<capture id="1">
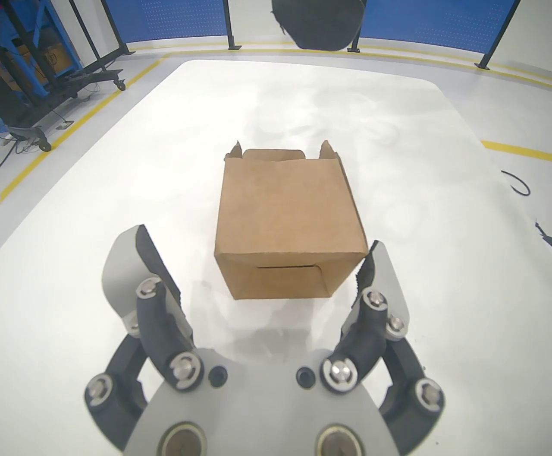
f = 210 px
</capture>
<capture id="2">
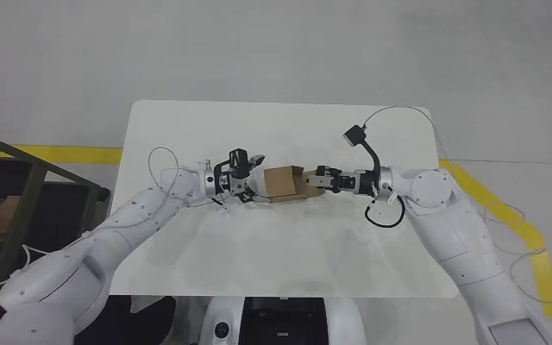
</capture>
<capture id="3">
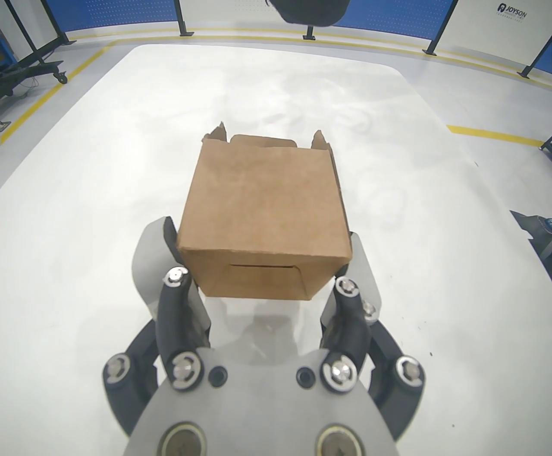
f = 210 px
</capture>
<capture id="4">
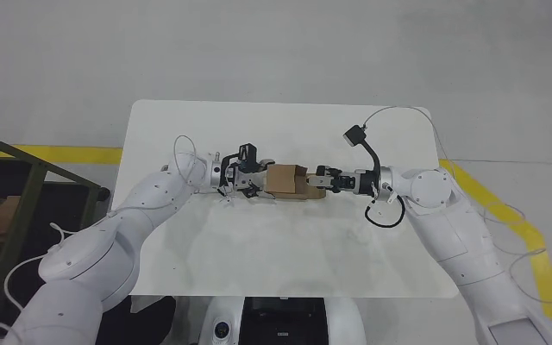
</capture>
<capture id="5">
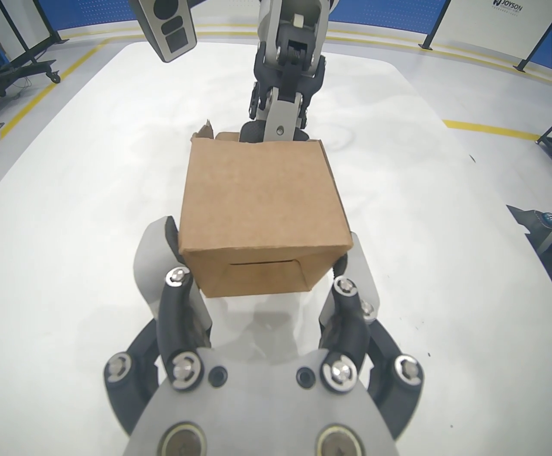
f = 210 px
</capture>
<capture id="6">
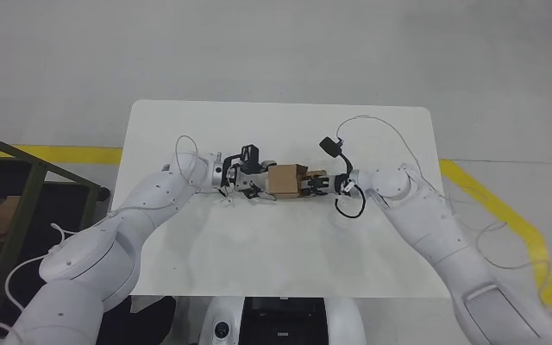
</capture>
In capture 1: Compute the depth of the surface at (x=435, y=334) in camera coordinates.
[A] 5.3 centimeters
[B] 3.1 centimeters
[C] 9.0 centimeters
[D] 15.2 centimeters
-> D
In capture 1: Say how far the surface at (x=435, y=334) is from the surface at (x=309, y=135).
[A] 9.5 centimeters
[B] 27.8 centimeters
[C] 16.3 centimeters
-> B
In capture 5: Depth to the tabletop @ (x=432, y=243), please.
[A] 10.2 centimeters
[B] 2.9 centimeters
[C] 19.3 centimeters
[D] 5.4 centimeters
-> C
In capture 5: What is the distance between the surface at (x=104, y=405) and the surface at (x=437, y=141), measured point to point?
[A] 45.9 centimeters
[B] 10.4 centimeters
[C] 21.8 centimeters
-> A
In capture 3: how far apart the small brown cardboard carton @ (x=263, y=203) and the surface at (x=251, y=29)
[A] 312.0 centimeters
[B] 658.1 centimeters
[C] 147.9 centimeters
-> A
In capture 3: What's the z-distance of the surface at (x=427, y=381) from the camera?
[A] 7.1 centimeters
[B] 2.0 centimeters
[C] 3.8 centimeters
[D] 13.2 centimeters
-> D
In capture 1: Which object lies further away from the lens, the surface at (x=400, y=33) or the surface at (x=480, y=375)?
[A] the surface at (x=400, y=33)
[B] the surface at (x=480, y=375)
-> A
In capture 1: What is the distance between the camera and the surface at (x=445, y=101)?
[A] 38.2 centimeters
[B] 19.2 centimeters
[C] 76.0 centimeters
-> A
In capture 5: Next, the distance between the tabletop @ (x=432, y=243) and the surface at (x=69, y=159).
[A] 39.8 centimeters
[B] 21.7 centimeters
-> A
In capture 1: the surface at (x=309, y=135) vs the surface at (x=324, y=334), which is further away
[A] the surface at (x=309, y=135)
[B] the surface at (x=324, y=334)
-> A
